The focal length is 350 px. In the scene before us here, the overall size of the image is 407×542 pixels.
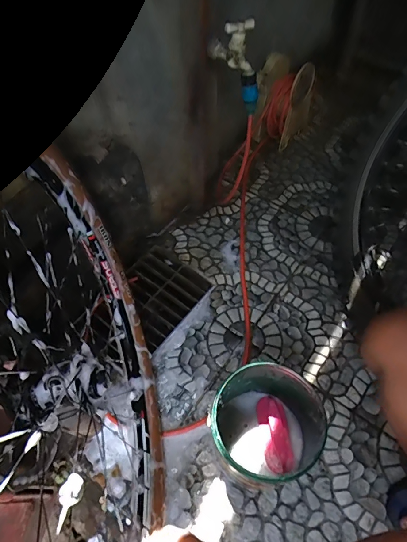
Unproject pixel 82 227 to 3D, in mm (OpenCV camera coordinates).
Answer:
(-200, -71, 578)

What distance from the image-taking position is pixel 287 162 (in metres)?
1.135

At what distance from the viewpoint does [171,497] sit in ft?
2.055

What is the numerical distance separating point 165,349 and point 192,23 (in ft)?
2.122

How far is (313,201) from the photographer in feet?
3.397

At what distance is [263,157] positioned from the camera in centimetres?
112.9

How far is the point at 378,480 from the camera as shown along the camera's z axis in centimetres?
62.9

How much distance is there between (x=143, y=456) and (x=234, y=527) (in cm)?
19.8

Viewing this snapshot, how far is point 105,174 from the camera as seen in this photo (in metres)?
0.731

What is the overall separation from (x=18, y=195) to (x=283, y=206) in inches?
27.28

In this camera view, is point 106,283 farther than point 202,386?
No

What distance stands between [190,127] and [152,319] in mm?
458

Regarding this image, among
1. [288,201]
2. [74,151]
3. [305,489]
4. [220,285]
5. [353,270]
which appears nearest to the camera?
[305,489]

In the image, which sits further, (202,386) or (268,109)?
(268,109)

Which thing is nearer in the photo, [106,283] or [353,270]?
[106,283]

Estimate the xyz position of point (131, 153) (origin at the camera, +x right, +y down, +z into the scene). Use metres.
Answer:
(-0.153, -0.251, 0.744)

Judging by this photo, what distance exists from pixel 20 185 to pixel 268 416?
0.626 metres

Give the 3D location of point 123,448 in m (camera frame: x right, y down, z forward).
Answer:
(-0.153, 0.339, 0.668)

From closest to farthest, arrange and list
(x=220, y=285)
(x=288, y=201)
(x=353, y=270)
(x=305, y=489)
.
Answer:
(x=305, y=489), (x=353, y=270), (x=220, y=285), (x=288, y=201)

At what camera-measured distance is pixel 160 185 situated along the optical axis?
87.2 centimetres

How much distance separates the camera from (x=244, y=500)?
0.620 meters

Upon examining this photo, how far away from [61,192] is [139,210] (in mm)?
332

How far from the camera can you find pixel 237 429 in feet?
2.203
